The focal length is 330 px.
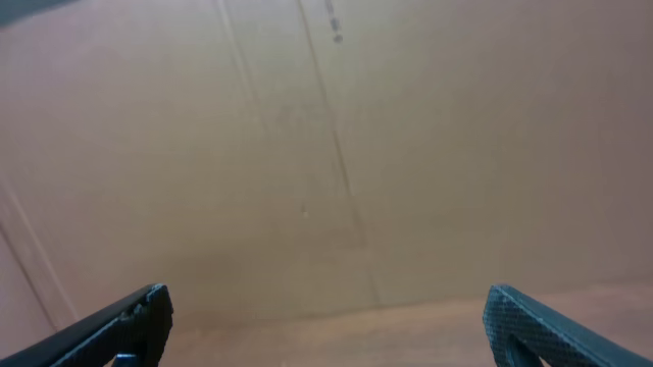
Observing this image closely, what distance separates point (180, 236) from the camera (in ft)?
2.427

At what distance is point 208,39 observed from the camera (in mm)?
608

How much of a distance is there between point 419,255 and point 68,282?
88.6cm

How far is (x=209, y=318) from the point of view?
78.7cm

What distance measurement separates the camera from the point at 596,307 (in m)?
0.528

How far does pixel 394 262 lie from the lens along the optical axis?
0.652 meters

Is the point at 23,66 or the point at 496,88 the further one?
the point at 23,66

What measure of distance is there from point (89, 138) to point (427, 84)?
0.711 meters

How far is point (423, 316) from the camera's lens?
0.622 meters

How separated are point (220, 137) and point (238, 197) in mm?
127

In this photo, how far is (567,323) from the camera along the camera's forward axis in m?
0.069

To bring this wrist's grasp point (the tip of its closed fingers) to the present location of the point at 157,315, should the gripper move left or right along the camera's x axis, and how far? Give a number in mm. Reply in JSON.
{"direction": "left", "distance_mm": 44}

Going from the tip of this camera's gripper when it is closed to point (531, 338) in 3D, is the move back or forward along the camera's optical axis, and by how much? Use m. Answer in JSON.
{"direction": "back", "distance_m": 0.020}

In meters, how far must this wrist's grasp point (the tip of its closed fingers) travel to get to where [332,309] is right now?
0.660

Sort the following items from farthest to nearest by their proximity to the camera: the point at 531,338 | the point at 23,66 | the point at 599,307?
the point at 23,66
the point at 599,307
the point at 531,338

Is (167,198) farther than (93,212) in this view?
No

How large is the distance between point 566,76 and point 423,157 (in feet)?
0.807

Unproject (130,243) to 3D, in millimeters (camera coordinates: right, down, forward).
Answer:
(-456, 144, 775)

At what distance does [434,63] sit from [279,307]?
585 millimetres

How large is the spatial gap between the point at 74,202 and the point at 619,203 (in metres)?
1.104

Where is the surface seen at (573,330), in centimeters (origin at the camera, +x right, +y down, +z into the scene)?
(5.0, 3.0, 6.6)

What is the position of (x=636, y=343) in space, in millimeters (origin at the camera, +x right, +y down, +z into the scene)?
(425, 219, 449)

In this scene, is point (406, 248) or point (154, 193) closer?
point (406, 248)

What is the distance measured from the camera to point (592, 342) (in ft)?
0.202

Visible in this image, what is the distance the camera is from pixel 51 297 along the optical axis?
884 mm

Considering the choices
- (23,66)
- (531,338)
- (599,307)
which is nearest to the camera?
(531,338)

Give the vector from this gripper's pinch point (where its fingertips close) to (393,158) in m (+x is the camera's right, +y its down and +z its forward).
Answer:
(0.126, -0.078, 0.504)
